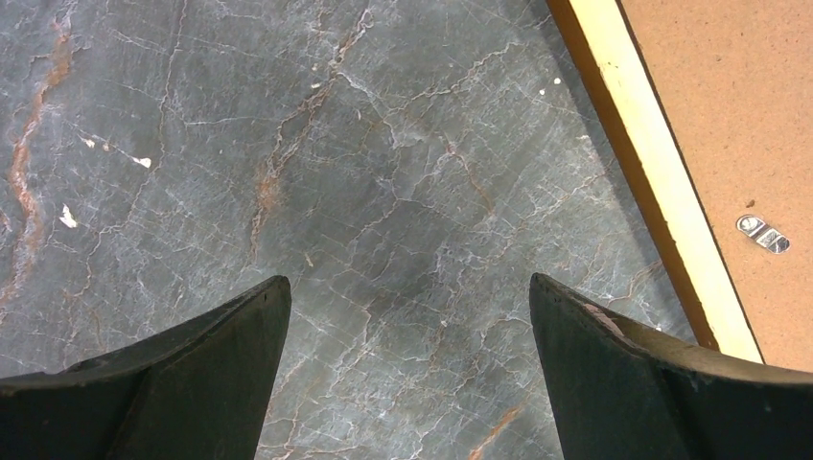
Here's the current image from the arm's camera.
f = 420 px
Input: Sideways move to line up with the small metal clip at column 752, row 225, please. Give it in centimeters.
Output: right 15.1 cm
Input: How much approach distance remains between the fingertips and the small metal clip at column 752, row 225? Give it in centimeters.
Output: approx. 3.5 cm
